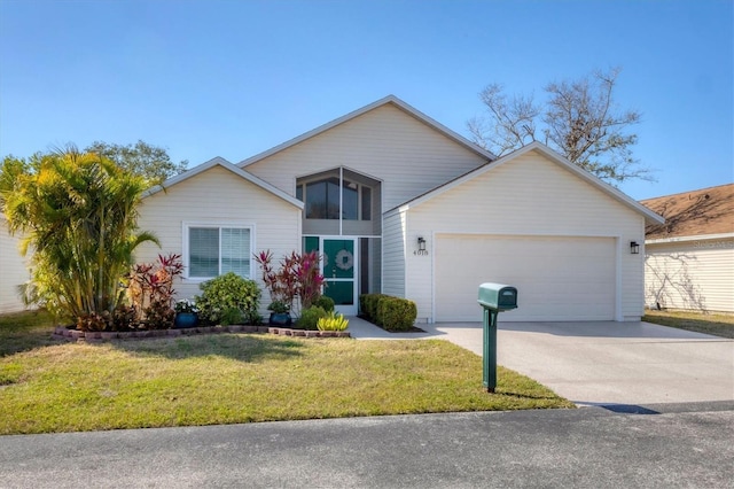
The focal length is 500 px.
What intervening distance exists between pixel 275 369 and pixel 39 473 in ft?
11.3

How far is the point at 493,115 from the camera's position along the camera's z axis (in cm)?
3041

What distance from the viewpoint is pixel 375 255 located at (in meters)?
15.4

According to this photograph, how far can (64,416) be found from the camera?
507 cm

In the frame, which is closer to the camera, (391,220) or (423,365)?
(423,365)

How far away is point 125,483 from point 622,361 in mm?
7583

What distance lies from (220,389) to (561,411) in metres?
3.93

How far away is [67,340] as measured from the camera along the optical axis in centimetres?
928

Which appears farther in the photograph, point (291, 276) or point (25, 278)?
point (25, 278)

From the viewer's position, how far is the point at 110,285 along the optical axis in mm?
10031

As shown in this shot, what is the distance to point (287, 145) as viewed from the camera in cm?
1466

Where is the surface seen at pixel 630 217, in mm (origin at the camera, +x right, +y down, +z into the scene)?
(7159, -733, 13555)

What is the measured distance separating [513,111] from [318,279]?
74.6 feet

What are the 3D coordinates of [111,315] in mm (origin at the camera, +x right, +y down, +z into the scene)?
(-5069, 1401, 9898)

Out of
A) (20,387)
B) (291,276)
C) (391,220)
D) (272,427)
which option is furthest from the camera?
(391,220)

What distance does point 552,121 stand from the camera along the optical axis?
29453mm

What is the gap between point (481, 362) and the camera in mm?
7824

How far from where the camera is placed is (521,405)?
18.5 feet

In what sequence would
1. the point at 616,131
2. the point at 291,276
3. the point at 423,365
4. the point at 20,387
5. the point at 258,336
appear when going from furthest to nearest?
the point at 616,131, the point at 291,276, the point at 258,336, the point at 423,365, the point at 20,387

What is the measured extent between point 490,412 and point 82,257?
8279 millimetres

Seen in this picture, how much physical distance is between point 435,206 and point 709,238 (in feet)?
37.8

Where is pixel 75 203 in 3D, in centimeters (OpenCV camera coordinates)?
(-568, -79, 970)

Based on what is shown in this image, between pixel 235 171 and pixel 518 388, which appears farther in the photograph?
pixel 235 171
